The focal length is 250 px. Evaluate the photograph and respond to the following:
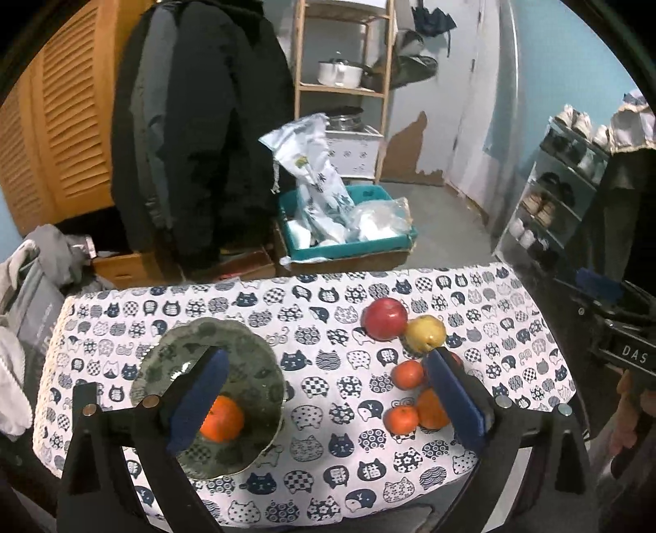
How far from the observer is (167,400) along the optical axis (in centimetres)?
6.5

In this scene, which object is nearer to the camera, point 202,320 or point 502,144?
point 202,320

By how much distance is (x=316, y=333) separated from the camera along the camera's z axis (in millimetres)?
394

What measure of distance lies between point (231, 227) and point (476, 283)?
2.249ft

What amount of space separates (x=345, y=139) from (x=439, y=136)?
128.2 cm

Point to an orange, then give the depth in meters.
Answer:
(224, 418), 0.259 meters

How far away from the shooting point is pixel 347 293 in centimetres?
47.2

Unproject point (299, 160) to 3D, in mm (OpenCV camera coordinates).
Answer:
(-61, -269, 534)

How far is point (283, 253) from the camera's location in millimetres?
652

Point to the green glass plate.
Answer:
[230, 336]

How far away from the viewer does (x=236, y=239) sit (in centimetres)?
79.2

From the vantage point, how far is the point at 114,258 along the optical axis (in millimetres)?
683

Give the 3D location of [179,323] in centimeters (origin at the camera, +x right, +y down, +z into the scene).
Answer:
(-26.9, 8.5, 40.0)

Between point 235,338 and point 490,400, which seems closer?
point 490,400

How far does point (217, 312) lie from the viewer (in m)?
0.42

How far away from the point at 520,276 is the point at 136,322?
1.62m

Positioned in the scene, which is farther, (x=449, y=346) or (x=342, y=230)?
(x=342, y=230)

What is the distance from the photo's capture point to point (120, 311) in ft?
1.26

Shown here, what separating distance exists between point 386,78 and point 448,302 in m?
0.71
